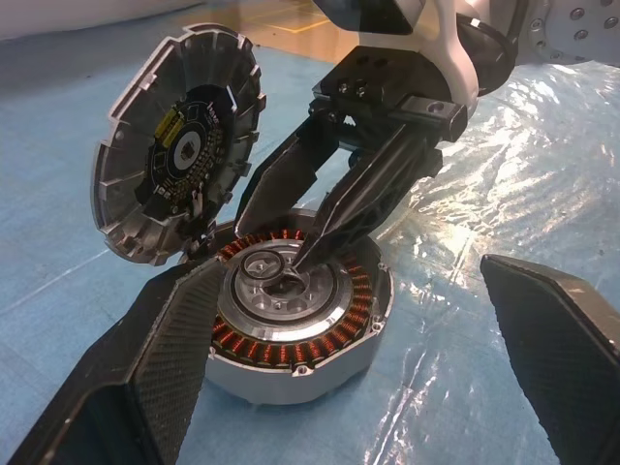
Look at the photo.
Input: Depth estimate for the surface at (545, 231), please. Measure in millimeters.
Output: 256 millimeters.
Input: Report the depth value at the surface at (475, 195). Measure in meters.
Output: 0.28 meters.
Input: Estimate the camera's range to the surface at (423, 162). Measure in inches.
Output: 7 inches.
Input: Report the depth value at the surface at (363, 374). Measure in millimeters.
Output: 171 millimeters.
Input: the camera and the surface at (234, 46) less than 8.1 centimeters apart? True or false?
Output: False.
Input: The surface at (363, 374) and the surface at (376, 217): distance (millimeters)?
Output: 71 millimeters.
